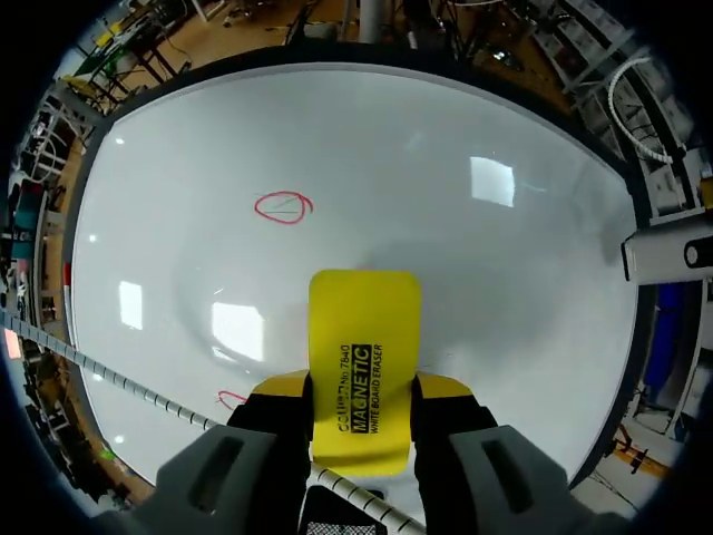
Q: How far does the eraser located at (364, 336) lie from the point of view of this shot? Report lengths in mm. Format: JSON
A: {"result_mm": 90}
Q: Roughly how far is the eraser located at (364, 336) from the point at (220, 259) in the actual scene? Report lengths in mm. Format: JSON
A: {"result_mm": 127}
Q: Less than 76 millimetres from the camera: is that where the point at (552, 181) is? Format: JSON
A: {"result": false}
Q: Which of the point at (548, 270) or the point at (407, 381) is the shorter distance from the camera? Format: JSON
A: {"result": "point at (407, 381)"}
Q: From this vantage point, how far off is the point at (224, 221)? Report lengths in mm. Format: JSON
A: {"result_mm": 152}
